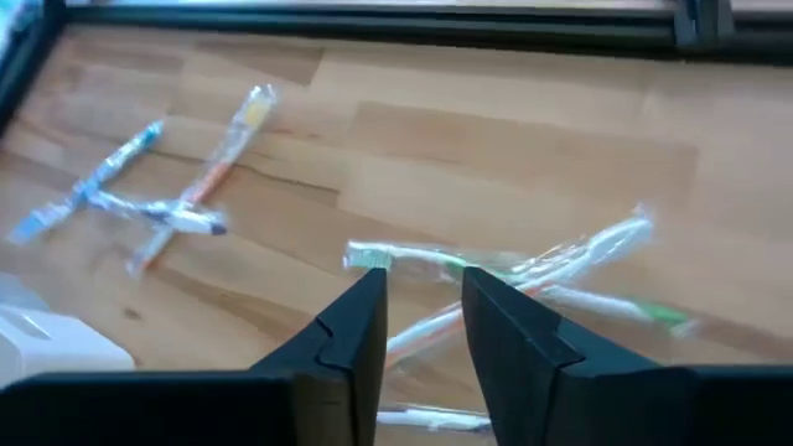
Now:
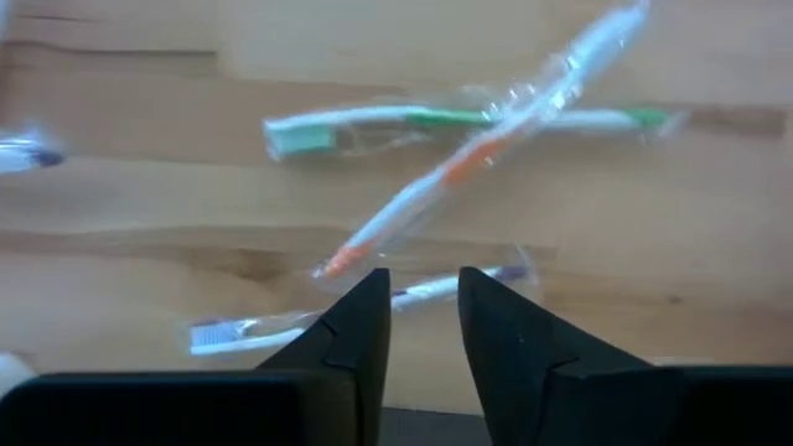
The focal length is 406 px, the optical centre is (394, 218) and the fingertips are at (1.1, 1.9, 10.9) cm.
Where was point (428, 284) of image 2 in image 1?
[434, 413]
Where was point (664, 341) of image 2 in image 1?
out of view
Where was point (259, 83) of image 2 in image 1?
[357, 216]
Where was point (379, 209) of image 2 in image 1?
[408, 330]
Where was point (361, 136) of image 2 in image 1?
[412, 269]
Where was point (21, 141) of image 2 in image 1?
[210, 216]
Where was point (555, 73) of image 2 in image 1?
[568, 256]
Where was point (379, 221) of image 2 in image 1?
[404, 338]
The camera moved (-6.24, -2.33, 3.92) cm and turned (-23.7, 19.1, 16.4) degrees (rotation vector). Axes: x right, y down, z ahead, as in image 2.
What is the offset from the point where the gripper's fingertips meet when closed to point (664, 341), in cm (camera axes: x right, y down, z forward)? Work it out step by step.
Match in image 1: out of view, so can't triangulate
Estimated depth ≈ 20.8 cm
Right of the camera ≈ 14.1 cm
Down from the camera ≈ 6.4 cm
Offset = (right, down, depth) − fingertips = (14.1, 6.4, 20.8) − (1.1, 1.9, 10.9) = (13.0, 4.5, 9.9) cm
Would closing now pinch that exact spot? no
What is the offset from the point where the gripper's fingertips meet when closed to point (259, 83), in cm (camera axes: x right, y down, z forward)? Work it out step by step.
Match in image 1: (357, 216)
Lens distortion: small
Corrected for the turn = (357, 216) rotated by (23.7, -19.1, -16.4) degrees = (174, 65)
Disparity in x = 174 − 259 = -85 px
Pixels from centre = 174 − 394 = -220 px
Depth = (focal length × move right − pixels from centre × move ahead) / disparity = (406 × (-6.24) − (-220) × 3.92) / (-85) = (-2533.44 − (-862.4)) / (-85) = -1671.04 / (-85) = 19.7 cm
Right of the camera = (x − centre x) × depth / focal length = (259 − 394) × 19.7 / 406 = -6.6 cm
Down from the camera = (y − centre y) × depth / focal length = (83 − 218) × 19.7 / 406 = -6.6 cm
Offset = (right, down, depth) − fingertips = (-6.6, -6.6, 19.7) − (1.1, 1.9, 10.9) = (-7.7, -8.5, 8.8) cm
Would closing now pinch that exact spot? no
